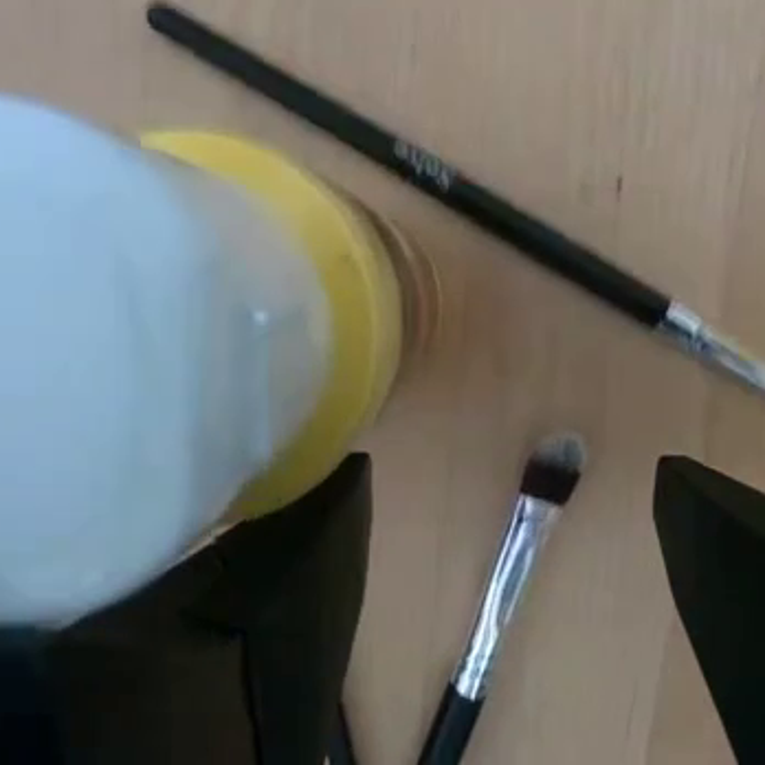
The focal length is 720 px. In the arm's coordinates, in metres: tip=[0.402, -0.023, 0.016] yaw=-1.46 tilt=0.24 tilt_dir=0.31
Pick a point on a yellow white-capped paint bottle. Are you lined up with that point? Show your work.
Yellow white-capped paint bottle: pixel (315, 304)
Where the gripper would land: (516, 444)
Offset right in the picture: about -0.020 m
Offset up in the picture: about 0.029 m
Picture right, in the arm's axes = (cos(yaw), sin(yaw)) = (cos(-1.46), sin(-1.46)) = (0.111, -0.994)
Picture up, in the arm's axes = (-sin(yaw), cos(yaw)) = (0.994, 0.111)
Move = offset right * picture right + offset up * picture up = -0.020 * (0.111, -0.994) + 0.029 * (0.994, 0.111) = (0.027, 0.023) m
Goal = tip + move = (0.402, -0.023) + (0.027, 0.023) = (0.429, 0.000) m
Distance to move = sqrt(0.027^2 + 0.023^2) = 0.035 m
Lined up (within 0.02 m)? 0.035 >= 0.02, so no
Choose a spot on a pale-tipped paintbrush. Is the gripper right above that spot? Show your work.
Pale-tipped paintbrush: pixel (513, 568)
Where the gripper would land: (516, 444)
Offset right in the picture: about -0.001 m
Offset up in the picture: about -0.023 m
Picture right, in the arm's axes = (cos(yaw), sin(yaw)) = (cos(-1.46), sin(-1.46)) = (0.111, -0.994)
Picture up, in the arm's axes = (-sin(yaw), cos(yaw)) = (0.994, 0.111)
Move = offset right * picture right + offset up * picture up = -0.001 * (0.111, -0.994) + (-0.023) * (0.994, 0.111) = (-0.023, -0.002) m
Goal = tip + move = (0.402, -0.023) + (-0.023, -0.002) = (0.379, -0.025) m
Distance to move = sqrt((-0.023)^2 + (-0.002)^2) = 0.023 m
Lined up (within 0.02 m)? 0.023 >= 0.02, so no
